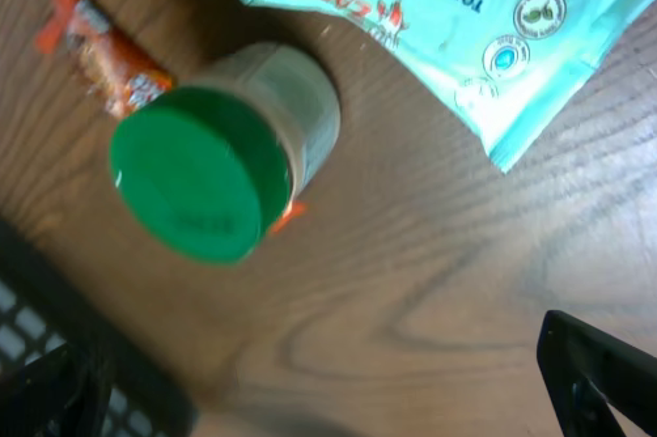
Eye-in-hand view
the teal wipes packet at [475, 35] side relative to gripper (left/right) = right
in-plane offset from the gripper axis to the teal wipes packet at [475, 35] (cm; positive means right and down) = (5.2, -6.4)
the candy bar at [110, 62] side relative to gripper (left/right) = left
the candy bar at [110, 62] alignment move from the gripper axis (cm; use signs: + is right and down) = (-11.2, -4.6)
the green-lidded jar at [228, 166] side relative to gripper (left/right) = left
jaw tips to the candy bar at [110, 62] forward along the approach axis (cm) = 16.9
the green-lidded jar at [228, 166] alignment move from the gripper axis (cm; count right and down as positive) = (-2.9, -2.3)
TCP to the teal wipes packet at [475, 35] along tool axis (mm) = 77
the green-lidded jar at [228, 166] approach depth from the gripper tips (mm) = 64
